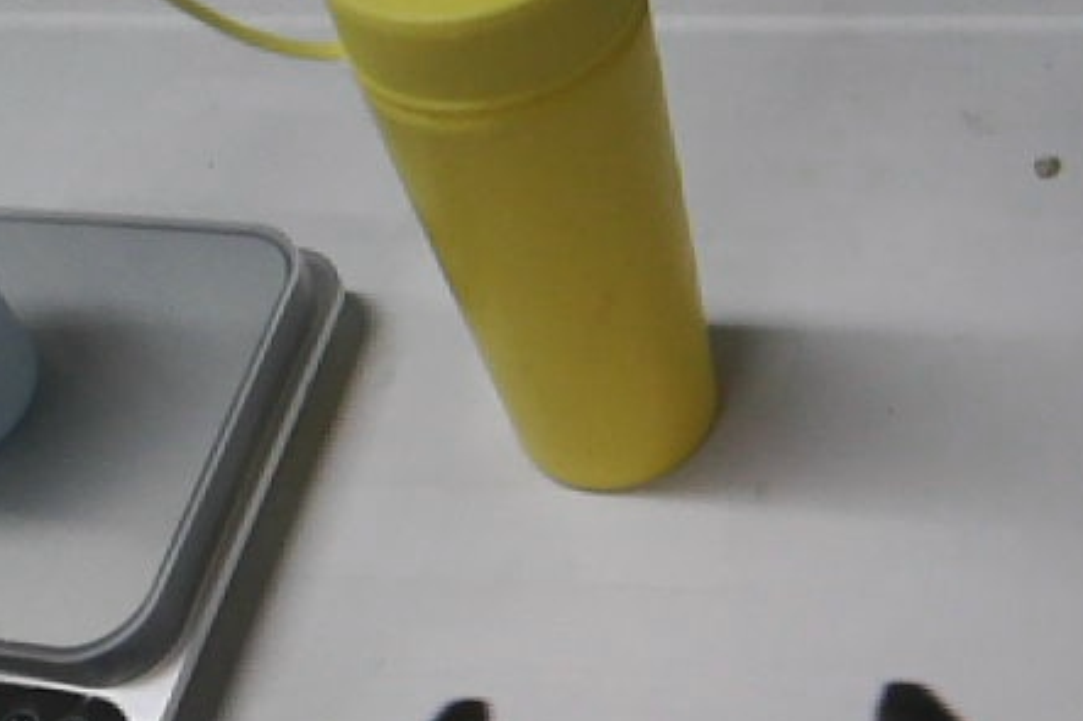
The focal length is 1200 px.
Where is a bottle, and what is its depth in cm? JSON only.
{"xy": [490, 15], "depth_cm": 21.5}
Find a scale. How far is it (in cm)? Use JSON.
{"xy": [72, 560], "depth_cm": 32.3}
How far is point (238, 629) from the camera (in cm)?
34.2
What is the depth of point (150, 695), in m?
0.313
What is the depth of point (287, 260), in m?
0.369
